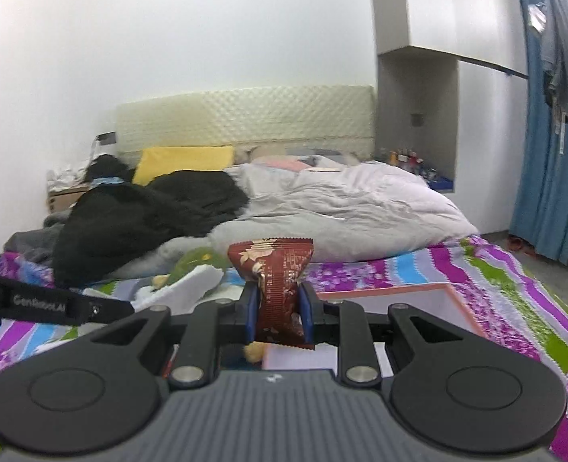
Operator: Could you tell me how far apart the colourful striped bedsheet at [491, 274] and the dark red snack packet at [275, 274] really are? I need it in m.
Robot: The distance is about 0.7m.
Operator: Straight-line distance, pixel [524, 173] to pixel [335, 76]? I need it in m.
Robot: Somewhere around 1.6m.
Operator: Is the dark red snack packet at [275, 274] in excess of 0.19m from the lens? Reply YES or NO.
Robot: NO
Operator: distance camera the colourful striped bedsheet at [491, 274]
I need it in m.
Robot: That's 0.6m.
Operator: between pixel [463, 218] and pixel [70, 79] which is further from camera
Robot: I'd go with pixel [70, 79].
